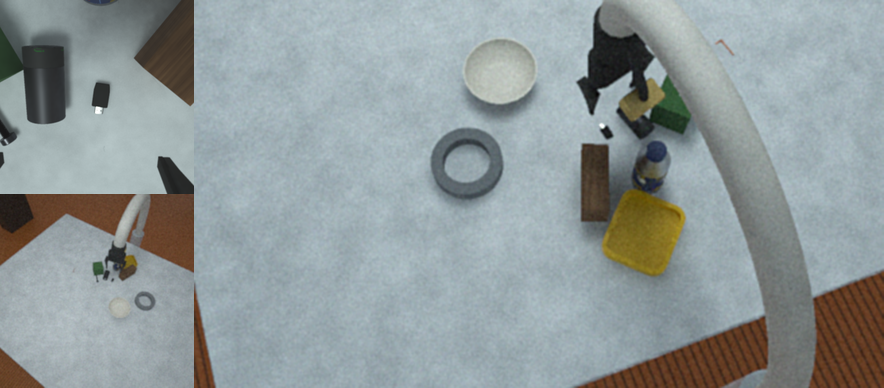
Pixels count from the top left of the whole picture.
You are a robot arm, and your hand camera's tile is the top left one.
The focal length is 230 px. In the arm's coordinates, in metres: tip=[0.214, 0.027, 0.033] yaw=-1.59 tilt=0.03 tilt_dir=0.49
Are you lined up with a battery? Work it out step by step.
Battery: pixel (44, 83)
Spot straight below the gripper: (93, 101)
Offset right in the image ≈ -0.035 m
Offset up in the image ≈ 0.022 m
Image right, in the arm's axes = (cos(yaw), sin(yaw)) = (cos(-1.59), sin(-1.59)) = (-0.019, -1.000)
Image up, in the arm's axes = (-sin(yaw), cos(yaw)) = (1.000, -0.019)
Move = offset right × image right + offset up × image up = -0.035 × (-0.019, -1.000) + 0.022 × (1.000, -0.019) = (0.023, 0.035) m
New position = tip + move = (0.214, 0.027) + (0.023, 0.035) = (0.237, 0.062) m
Length of the move = √(0.023² + 0.035²) = 0.042 m
Lined up (within 0.02 m)? 0.042 ≥ 0.02, so no
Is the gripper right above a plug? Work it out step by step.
Plug: pixel (100, 97)
Spot straight below the gripper: (93, 101)
Offset right in the image ≈ 0.007 m
Offset up in the image ≈ 0.004 m
Image right, in the arm's axes = (cos(yaw), sin(yaw)) = (cos(-1.59), sin(-1.59)) = (-0.019, -1.000)
Image up, in the arm's axes = (-sin(yaw), cos(yaw)) = (1.000, -0.019)
Move = offset right × image right + offset up × image up = 0.007 × (-0.019, -1.000) + 0.004 × (1.000, -0.019) = (0.004, -0.007) m
New position = tip + move = (0.214, 0.027) + (0.004, -0.007) = (0.218, 0.020) m
Length of the move = √(0.004² + (-0.007)²) = 0.008 m
Lined up (within 0.02 m)? 0.008 < 0.02, so yes
